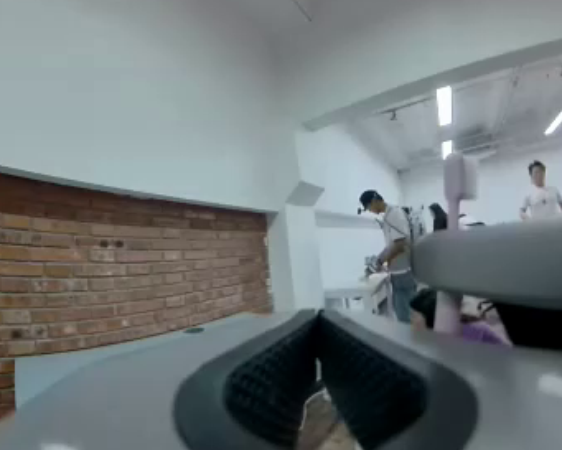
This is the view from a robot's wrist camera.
more distant: the point at [149, 18] or the point at [322, 48]: point at [322, 48]
farther object (the point at [276, 304] | the point at [355, 248]): point at [355, 248]
the point at [215, 193] camera distance (m): 1.39
